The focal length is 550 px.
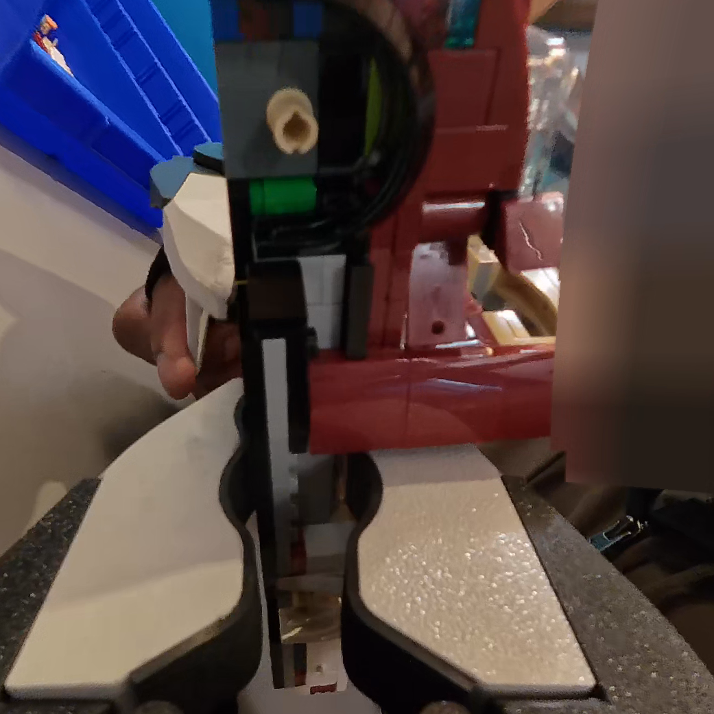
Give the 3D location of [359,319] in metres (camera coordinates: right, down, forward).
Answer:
(0.000, -0.005, 0.088)

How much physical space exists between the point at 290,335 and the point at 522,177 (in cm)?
4.2

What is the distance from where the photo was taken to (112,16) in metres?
0.53

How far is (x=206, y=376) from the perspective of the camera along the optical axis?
0.23 metres

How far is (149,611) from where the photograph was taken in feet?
0.21

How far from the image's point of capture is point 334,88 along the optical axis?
0.08 metres

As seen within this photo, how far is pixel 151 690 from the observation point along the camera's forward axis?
0.06 m

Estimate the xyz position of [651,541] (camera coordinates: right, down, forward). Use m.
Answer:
(0.142, 0.092, 0.275)

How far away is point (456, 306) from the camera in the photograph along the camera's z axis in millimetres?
93

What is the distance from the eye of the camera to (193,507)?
3.27 inches

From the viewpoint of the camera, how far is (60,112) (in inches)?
12.75

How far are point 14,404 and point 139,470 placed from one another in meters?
0.12

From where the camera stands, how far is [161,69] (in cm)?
51.1

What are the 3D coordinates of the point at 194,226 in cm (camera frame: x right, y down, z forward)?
(-4.7, -3.6, 15.9)
